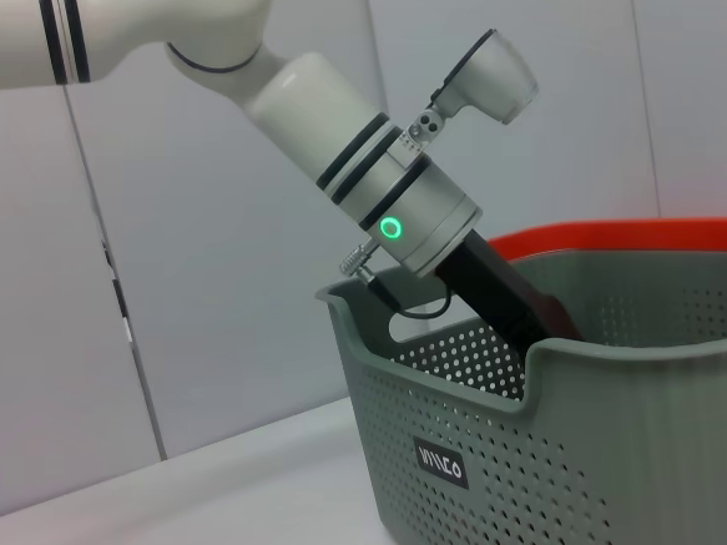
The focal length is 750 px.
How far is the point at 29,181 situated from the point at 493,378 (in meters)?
0.52

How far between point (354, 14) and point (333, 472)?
539 millimetres

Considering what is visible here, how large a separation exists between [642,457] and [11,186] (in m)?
0.70

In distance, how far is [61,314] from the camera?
82.1 cm

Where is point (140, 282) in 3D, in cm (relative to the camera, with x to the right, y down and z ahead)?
(-25.0, 1.1, 85.1)

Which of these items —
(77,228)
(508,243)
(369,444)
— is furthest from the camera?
(77,228)

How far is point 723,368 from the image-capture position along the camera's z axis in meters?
0.29

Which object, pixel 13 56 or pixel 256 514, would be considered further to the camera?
pixel 256 514

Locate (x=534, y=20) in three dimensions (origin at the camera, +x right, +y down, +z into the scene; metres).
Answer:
(0.158, -0.233, 0.702)

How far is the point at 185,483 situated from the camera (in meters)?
0.79

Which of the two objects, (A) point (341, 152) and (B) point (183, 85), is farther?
(B) point (183, 85)

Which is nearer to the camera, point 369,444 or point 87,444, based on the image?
point 369,444

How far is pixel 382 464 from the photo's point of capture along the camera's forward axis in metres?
0.55

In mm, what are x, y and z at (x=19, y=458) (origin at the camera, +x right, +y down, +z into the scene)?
(-367, 199, 816)

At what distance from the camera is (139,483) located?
81.6 centimetres

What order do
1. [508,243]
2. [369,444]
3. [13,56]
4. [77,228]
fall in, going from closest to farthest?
[13,56] < [369,444] < [508,243] < [77,228]

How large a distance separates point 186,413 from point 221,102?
1.182 feet

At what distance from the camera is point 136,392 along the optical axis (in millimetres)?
859

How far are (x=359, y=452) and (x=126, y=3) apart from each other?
49.8 cm

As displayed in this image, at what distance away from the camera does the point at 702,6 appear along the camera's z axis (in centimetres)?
55.3

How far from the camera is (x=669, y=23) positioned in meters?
0.58

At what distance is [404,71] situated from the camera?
0.89 meters

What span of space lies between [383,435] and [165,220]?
0.44 metres
